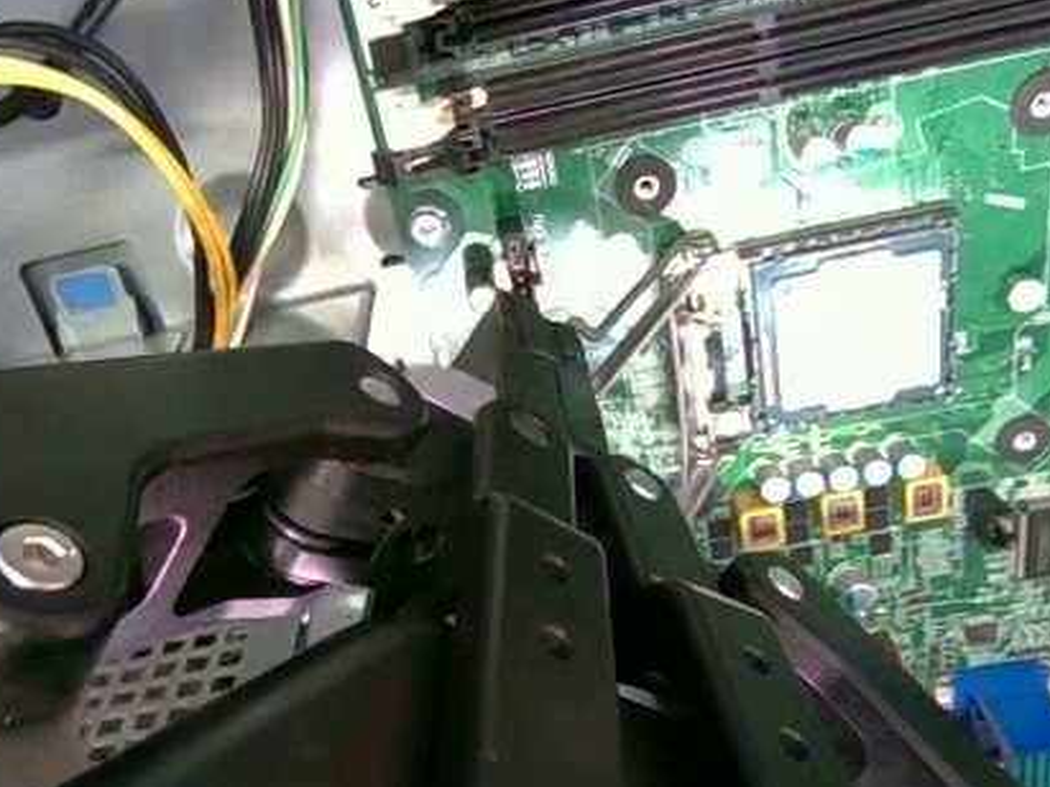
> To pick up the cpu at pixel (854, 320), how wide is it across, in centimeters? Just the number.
3.9
